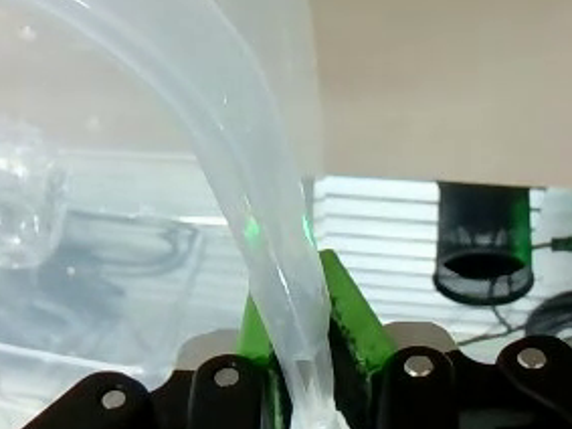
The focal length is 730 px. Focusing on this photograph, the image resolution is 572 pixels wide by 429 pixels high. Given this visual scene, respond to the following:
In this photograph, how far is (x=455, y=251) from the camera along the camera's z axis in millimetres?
564

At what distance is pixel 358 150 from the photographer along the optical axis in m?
0.39

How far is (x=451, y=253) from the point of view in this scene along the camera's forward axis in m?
0.56

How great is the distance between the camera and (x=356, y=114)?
1.216ft

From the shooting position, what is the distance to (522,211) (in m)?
0.56

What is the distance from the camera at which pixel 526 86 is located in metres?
0.34

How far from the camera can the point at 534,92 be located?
337 mm

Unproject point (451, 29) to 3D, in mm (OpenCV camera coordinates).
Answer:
(74, -82, 316)

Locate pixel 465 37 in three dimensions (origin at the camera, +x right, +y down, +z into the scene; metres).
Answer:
(0.082, -0.079, 0.319)

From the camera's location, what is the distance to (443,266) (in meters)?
0.57

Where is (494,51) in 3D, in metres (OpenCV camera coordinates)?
(0.096, -0.073, 0.322)

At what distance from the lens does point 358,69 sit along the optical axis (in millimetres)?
346
